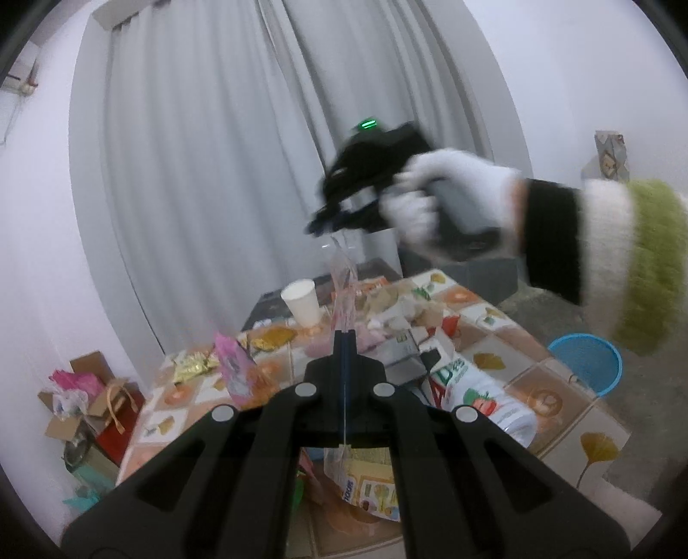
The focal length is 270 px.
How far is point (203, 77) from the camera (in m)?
0.90
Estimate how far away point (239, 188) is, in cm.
108.4
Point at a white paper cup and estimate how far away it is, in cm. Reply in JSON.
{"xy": [299, 296], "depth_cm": 52.2}
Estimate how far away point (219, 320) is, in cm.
118.8
